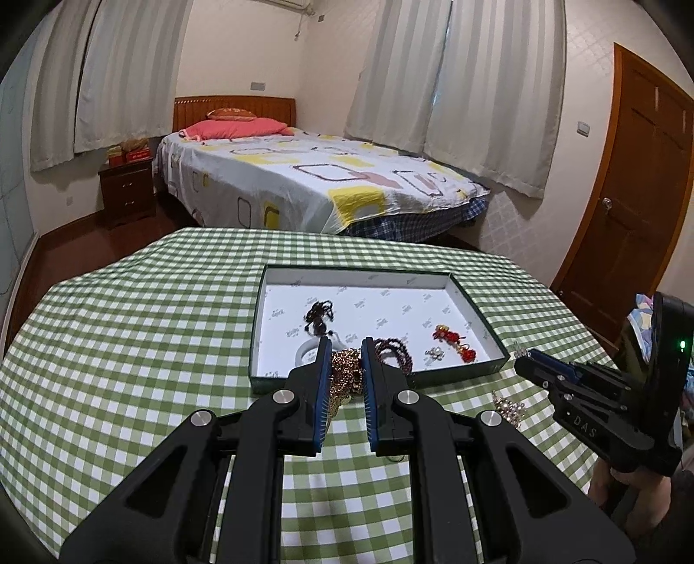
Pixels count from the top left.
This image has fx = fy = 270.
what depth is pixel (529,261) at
Approximately 61.0 inches

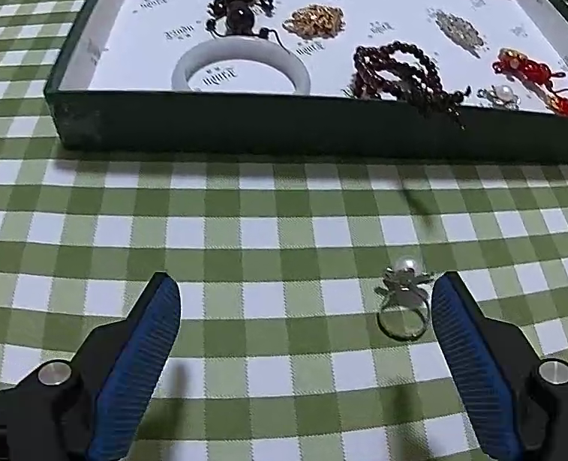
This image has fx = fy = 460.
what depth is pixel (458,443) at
Approximately 5.5 inches

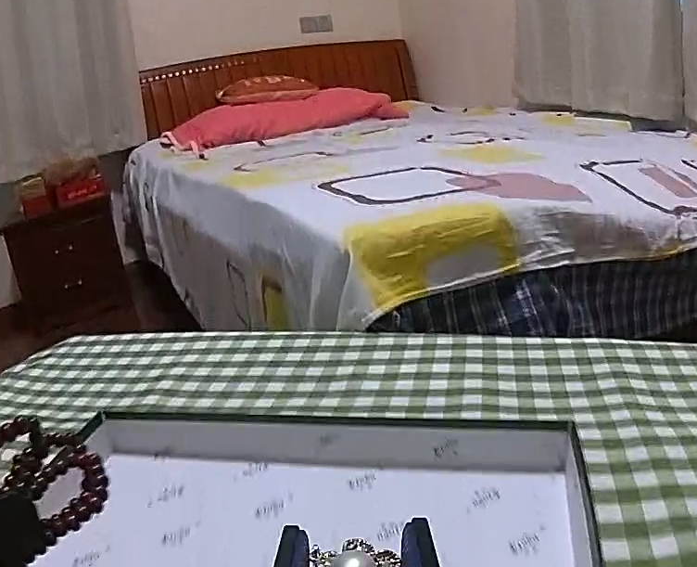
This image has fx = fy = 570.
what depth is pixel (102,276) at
Approximately 83.7 inches

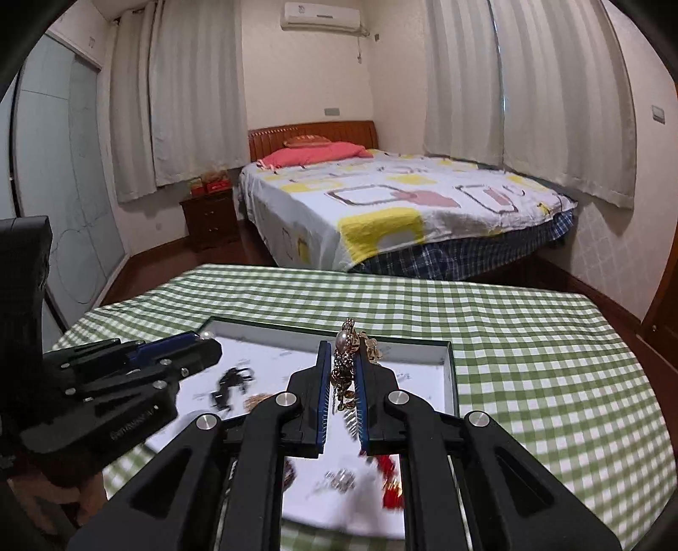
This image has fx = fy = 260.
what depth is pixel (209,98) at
Approximately 64.2 inches

